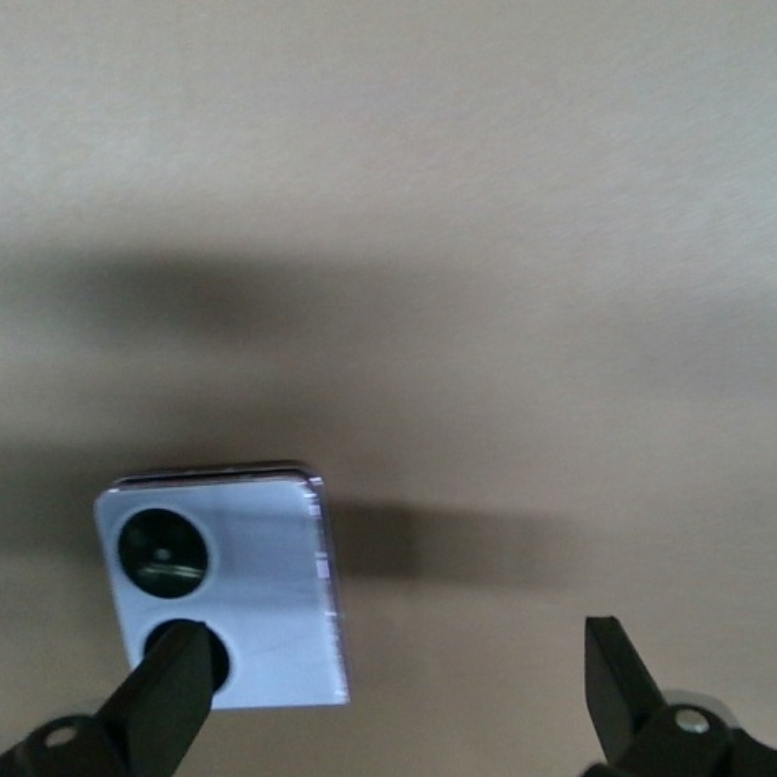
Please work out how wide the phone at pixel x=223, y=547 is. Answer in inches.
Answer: 2.9 in
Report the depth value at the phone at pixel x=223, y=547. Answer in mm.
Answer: 201 mm
